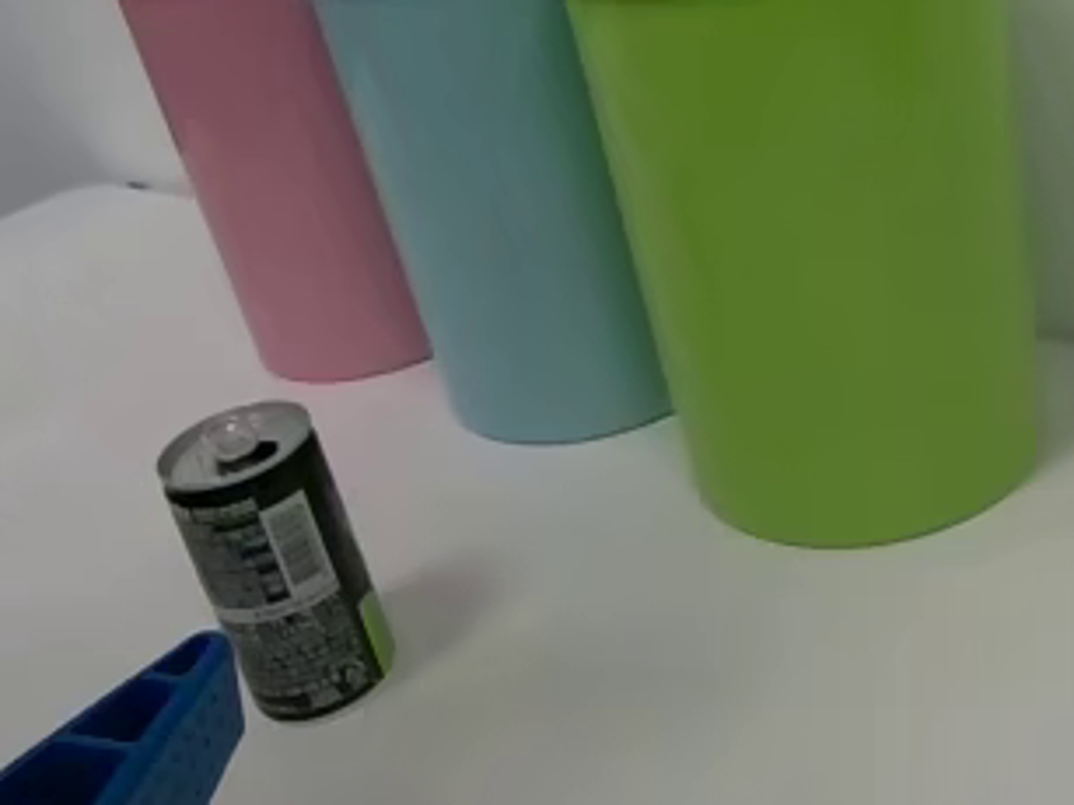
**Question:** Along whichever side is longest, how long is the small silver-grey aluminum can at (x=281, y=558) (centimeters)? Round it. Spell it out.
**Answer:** eleven centimetres

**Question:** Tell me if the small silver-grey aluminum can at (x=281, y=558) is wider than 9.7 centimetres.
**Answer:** no

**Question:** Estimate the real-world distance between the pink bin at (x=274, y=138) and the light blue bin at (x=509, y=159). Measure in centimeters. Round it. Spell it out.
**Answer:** sixteen centimetres

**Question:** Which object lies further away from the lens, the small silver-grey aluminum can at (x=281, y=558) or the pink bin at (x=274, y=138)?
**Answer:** the pink bin

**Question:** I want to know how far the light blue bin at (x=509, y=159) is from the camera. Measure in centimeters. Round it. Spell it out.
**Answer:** fifty-seven centimetres

